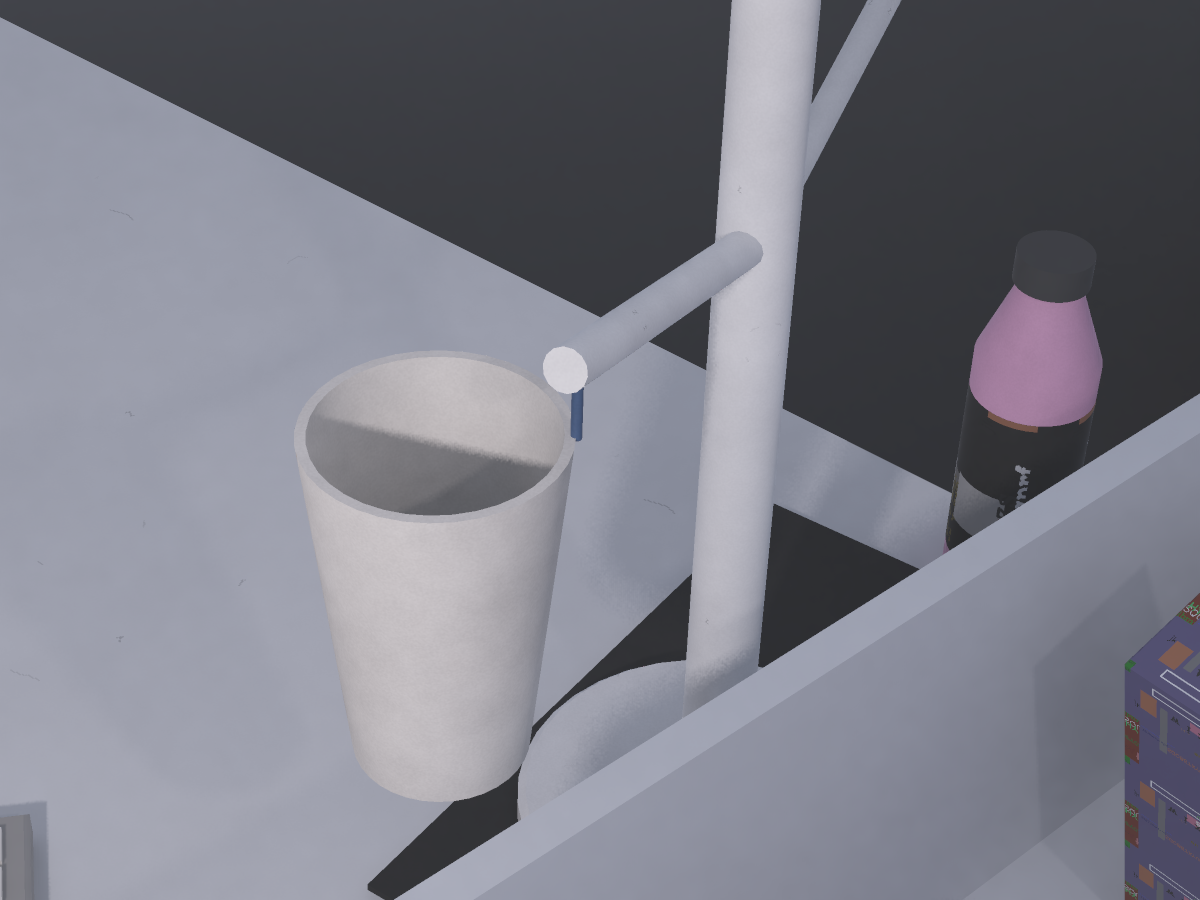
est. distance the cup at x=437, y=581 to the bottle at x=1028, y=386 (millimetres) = 369
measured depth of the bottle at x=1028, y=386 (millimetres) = 914
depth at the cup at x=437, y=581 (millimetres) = 613
